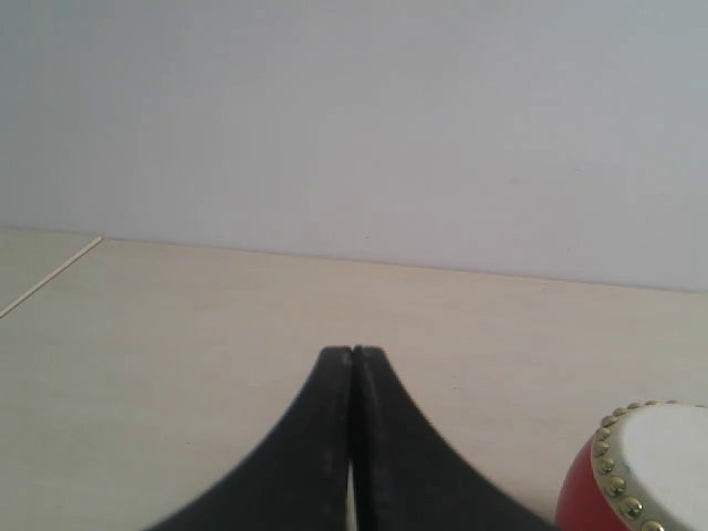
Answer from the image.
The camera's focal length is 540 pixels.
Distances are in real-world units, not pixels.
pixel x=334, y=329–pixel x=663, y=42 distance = 44 cm
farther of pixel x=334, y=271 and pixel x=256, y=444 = Pixel x=334, y=271
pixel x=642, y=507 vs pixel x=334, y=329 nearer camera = Pixel x=642, y=507
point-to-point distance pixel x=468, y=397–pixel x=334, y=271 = 26 cm
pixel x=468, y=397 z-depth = 46 cm
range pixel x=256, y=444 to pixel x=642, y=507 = 32 cm
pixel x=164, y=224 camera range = 70 cm
